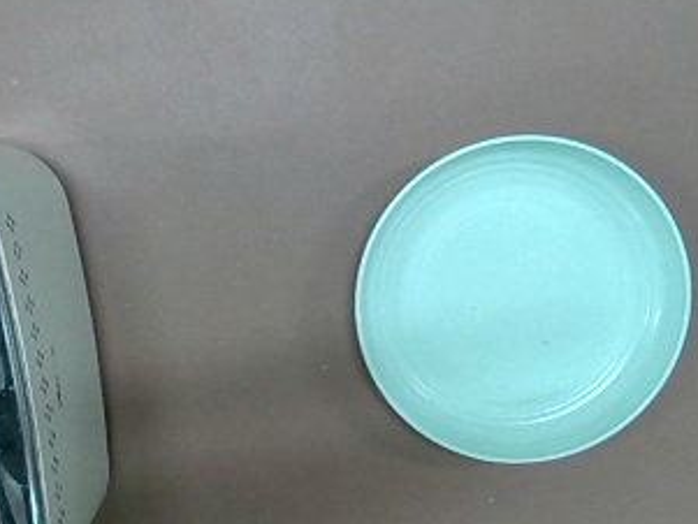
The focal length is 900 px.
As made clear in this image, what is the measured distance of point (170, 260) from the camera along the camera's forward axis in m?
0.557

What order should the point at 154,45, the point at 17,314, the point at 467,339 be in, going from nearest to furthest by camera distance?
the point at 17,314 < the point at 154,45 < the point at 467,339

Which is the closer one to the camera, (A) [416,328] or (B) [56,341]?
(B) [56,341]

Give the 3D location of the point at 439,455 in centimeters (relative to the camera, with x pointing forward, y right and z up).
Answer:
(58.8, 5.6, -12.4)

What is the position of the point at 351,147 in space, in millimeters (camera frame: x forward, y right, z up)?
(560, 0, 70)

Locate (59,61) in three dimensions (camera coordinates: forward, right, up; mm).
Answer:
(536, -178, 124)

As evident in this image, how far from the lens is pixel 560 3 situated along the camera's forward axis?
564 mm

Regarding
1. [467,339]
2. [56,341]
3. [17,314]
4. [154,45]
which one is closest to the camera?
[17,314]

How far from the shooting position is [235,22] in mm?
545

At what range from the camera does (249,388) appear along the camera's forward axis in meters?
0.571

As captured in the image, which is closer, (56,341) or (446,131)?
(56,341)

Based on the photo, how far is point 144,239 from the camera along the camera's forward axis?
0.553 metres

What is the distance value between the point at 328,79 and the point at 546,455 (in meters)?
0.267

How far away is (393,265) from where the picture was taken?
0.562m

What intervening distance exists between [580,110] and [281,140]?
0.182 m

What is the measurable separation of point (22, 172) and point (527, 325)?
1.045 feet

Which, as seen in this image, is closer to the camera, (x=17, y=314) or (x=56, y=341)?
(x=17, y=314)

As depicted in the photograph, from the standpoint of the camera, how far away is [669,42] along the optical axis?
0.574 m

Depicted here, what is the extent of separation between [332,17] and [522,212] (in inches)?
6.51

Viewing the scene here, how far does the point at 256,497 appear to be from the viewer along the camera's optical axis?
0.579 m

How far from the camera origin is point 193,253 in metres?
0.558

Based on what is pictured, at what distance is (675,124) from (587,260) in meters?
0.097

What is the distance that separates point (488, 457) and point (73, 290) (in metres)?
0.273
